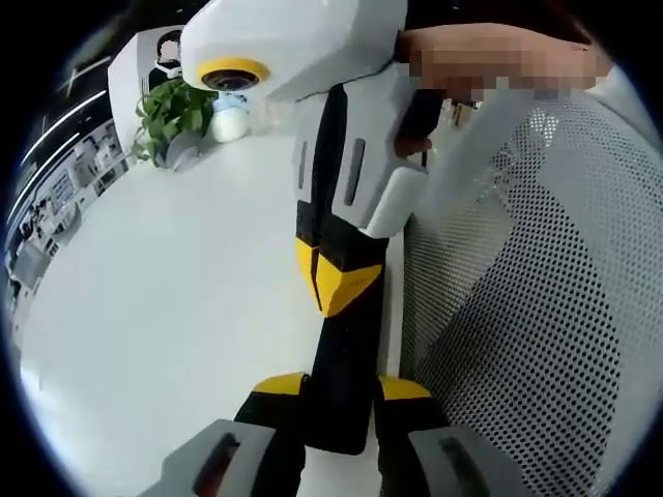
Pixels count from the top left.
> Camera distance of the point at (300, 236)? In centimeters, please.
I'd estimate 13.2 centimeters.
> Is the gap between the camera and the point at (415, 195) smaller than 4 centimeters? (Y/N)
N.
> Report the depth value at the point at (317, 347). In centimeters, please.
Looks like 13.5 centimeters.
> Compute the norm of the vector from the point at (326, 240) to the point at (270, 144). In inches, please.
That's roughly 16.7 inches.
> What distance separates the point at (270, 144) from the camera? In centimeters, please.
Around 41.3 centimeters.
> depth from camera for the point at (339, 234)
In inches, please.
It's 4.0 inches away.
